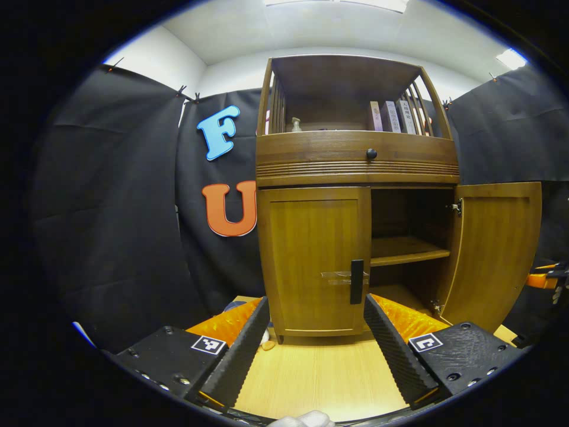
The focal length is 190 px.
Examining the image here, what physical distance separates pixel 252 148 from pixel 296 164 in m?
0.555

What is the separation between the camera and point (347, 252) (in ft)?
1.364

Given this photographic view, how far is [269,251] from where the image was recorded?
45.2 centimetres

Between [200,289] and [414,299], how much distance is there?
1.038 metres

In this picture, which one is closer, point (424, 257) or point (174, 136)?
point (424, 257)

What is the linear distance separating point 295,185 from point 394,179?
230mm

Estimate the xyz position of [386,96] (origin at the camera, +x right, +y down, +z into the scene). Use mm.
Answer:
(412, -593, 588)

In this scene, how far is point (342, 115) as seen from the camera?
2.366 ft

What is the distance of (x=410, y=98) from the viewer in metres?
0.519

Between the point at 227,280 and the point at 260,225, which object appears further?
the point at 227,280

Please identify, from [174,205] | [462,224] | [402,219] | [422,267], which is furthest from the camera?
[174,205]

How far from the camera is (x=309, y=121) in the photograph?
0.746 meters

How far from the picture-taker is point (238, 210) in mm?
890

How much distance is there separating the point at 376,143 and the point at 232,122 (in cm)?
80.7

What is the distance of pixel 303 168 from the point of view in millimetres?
416

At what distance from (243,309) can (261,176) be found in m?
0.356

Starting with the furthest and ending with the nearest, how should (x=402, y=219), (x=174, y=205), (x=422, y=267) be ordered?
(x=174, y=205) → (x=402, y=219) → (x=422, y=267)

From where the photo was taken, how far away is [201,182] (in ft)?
2.968

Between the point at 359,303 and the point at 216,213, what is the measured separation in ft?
2.512

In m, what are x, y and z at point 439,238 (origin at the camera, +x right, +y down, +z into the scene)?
(0.460, 0.087, 0.425)

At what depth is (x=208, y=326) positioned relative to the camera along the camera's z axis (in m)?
0.096

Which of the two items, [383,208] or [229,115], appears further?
[229,115]

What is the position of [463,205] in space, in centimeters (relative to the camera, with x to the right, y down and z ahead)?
(43.3, -2.5, 31.1)
